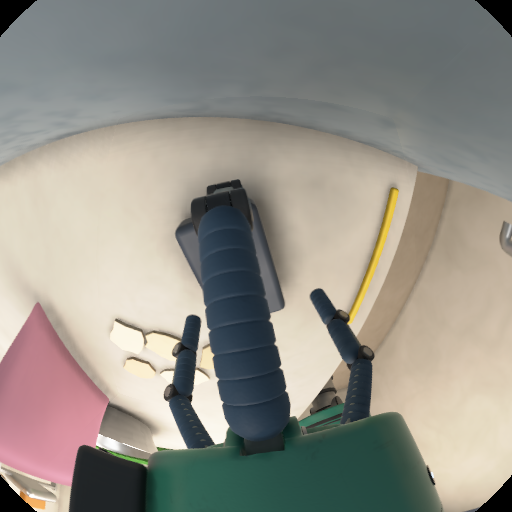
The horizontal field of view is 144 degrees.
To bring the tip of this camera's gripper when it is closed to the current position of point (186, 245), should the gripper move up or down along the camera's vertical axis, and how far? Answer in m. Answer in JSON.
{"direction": "up", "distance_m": 0.028}

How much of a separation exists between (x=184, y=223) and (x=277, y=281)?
0.109 metres

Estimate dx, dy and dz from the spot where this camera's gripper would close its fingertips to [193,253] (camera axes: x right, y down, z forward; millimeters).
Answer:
(-50, -21, 5)

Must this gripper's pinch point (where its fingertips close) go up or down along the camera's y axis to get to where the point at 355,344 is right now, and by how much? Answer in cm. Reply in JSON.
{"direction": "down", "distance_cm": 4.5}

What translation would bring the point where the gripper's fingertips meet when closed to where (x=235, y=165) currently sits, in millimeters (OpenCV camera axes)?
(-12, -106, 6)

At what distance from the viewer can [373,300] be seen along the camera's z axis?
0.292 m

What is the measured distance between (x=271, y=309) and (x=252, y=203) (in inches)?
4.66

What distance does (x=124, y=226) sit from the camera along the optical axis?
0.192 m

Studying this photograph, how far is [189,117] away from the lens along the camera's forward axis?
15.3 cm

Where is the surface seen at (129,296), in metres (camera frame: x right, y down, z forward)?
(-0.170, 0.055, 0.234)

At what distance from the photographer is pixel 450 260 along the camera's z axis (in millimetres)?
1061

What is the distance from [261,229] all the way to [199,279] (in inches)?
3.06

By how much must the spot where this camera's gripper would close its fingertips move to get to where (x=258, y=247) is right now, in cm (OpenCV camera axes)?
(0.9, -2.7, 1.0)

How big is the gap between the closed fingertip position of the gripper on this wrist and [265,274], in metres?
0.029

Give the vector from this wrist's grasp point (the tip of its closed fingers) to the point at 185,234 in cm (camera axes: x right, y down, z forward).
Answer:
(-5.5, -3.8, -0.4)

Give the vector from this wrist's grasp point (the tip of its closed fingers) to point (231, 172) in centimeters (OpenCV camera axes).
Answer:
(-1.6, -9.9, 0.9)

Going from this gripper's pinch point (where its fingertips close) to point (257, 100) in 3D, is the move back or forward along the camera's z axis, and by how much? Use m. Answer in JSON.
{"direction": "back", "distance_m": 0.073}

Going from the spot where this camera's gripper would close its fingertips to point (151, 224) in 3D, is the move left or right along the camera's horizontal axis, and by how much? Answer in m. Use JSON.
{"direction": "left", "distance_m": 0.105}

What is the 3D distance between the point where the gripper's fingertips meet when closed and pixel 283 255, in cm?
7.2

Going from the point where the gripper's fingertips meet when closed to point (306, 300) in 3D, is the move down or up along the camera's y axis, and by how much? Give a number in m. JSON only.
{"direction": "down", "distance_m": 0.042}
